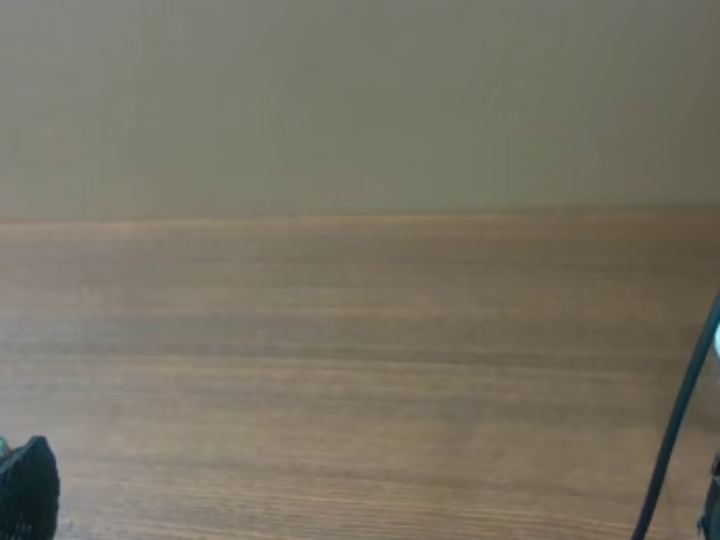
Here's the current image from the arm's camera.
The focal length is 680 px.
Q: Identify whichever of the point at [542, 370] and the point at [235, 210] lies farther from the camera.
A: point at [235, 210]
Q: Identify whichever of the point at [23, 393] and the point at [559, 119] lies farther from the camera.
A: point at [559, 119]
Q: Identify whichever of the point at [633, 333] and the point at [250, 289] lies farther from the camera.
A: point at [250, 289]
